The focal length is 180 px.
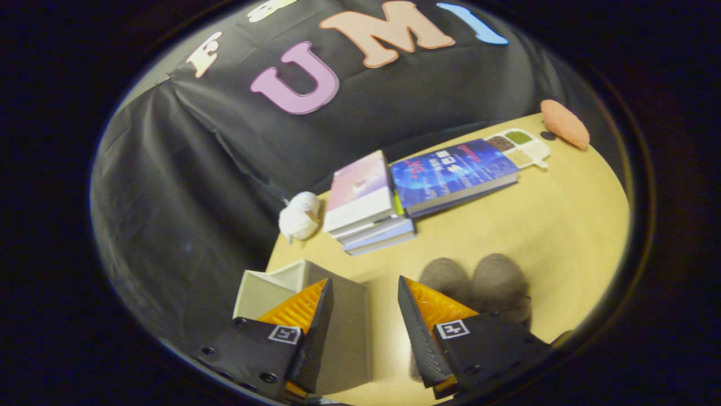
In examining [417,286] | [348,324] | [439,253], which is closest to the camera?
[417,286]

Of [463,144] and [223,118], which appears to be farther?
[223,118]

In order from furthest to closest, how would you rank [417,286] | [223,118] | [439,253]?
[223,118]
[439,253]
[417,286]

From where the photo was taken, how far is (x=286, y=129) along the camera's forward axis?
589mm

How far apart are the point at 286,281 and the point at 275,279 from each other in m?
0.024

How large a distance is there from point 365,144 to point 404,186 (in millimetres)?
369

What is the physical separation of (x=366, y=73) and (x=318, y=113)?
22.9 centimetres

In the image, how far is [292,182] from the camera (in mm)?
792

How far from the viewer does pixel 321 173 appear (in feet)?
2.467

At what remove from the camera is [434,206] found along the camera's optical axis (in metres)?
0.326

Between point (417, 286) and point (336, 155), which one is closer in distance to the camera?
point (417, 286)

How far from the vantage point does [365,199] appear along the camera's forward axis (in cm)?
35.0

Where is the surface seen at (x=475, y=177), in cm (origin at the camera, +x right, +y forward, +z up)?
(20.4, 29.3, 7.0)

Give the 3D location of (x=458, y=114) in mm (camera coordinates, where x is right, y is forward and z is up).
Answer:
(324, 495, 380)

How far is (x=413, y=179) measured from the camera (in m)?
0.362

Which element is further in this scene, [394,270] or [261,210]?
[261,210]

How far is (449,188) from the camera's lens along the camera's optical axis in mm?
305

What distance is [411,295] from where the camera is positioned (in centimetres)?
10.5

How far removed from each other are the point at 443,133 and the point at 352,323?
0.688 metres

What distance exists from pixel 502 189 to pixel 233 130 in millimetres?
937

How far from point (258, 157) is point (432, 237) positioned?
0.761 m

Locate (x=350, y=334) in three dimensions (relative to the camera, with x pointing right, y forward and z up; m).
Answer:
(-0.021, 0.214, -0.209)

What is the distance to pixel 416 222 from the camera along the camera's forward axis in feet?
1.193
